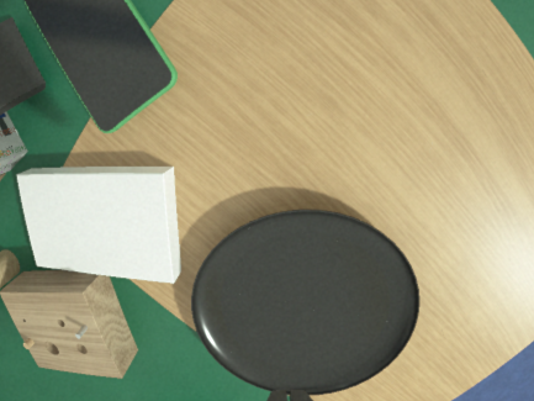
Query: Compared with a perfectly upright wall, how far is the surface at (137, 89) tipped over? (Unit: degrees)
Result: 90°.
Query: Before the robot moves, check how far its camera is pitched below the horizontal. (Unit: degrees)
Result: 71°.
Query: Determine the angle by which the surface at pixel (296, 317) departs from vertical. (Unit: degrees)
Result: 90°.
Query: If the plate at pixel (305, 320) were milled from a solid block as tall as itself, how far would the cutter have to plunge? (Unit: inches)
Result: 0.5 inches.
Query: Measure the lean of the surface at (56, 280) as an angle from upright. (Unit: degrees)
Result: 0°.
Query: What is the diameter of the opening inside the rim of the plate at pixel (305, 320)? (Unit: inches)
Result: 7.2 inches.
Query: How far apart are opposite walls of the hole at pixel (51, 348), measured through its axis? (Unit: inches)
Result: 0.7 inches.
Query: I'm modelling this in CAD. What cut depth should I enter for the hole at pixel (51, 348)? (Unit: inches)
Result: 0.3 inches.
